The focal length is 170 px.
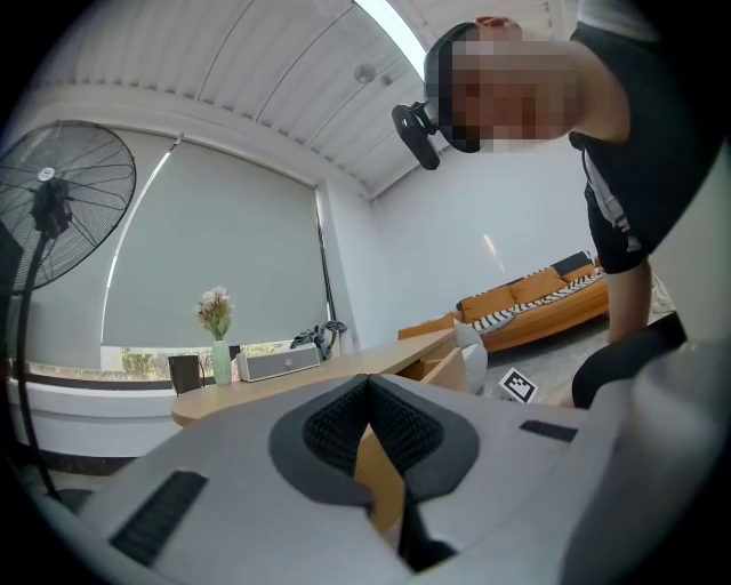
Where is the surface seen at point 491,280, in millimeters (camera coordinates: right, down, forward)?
(1299, -109, 1536)

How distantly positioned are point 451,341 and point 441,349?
0.124 m

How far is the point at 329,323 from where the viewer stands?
1432 millimetres

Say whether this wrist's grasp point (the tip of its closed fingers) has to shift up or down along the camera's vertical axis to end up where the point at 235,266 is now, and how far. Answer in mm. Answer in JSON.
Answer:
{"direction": "up", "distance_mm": 234}

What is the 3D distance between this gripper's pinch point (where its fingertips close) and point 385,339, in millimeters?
1716

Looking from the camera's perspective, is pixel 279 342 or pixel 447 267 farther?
pixel 447 267

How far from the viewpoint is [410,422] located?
0.070 m

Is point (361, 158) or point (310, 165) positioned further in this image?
point (361, 158)

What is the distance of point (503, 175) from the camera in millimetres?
1437

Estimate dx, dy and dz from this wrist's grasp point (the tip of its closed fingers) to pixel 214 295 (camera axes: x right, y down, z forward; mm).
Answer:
(-462, -41, 315)

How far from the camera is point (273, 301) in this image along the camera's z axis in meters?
1.273

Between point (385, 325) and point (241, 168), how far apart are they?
2219mm

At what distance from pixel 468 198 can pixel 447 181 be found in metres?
0.416

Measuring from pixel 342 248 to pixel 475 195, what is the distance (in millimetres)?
1675

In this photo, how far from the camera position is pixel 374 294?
73.90 inches

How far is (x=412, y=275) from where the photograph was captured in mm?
2172

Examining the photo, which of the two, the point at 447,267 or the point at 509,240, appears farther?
the point at 447,267

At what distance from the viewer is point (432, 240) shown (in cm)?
202.8

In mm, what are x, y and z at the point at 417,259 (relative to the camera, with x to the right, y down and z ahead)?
(676, -402, 2146)

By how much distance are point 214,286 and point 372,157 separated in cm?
246.9

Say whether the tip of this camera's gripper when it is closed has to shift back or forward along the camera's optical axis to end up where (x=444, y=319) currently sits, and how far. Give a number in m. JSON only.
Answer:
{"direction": "forward", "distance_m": 1.022}

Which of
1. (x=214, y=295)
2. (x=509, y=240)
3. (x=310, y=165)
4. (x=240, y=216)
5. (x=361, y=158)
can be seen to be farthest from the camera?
(x=361, y=158)

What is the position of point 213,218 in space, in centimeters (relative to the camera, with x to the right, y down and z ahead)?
(-116.2, -55.6, 101.4)

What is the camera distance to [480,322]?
1230mm

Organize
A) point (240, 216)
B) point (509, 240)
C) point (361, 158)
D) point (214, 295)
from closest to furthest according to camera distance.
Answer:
point (214, 295) < point (240, 216) < point (509, 240) < point (361, 158)

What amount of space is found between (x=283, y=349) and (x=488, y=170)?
2837 mm

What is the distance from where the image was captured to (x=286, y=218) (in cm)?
157.9
